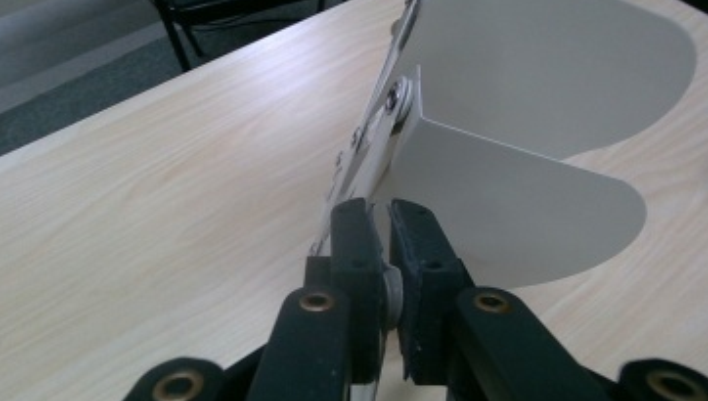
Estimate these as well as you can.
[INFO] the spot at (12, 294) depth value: 300 millimeters
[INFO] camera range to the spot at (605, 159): 357 millimeters
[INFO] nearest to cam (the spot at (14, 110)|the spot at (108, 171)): the spot at (108, 171)
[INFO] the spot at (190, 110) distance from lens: 394 millimeters
